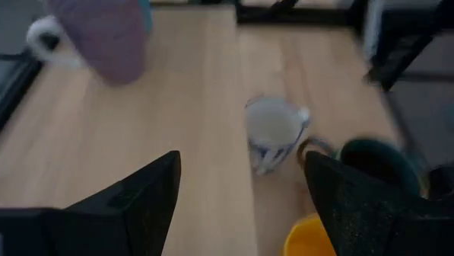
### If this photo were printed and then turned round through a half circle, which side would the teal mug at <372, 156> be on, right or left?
left

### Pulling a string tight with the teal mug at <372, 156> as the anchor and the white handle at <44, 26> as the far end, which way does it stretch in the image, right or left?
left

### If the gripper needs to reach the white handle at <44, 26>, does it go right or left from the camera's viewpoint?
left

